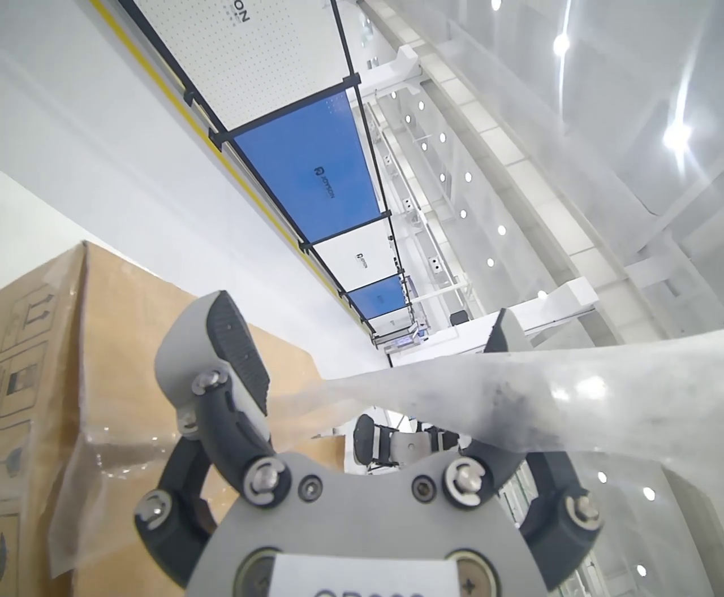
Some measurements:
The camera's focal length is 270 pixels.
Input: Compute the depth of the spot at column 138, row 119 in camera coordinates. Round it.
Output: approx. 49 inches
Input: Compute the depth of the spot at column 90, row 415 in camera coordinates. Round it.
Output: approx. 5 inches
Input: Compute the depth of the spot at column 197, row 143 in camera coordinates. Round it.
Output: approx. 68 inches
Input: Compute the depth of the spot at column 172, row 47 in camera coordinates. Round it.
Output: approx. 57 inches
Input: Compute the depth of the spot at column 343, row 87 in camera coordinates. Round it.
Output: approx. 74 inches
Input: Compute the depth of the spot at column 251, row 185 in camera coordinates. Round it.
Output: approx. 92 inches
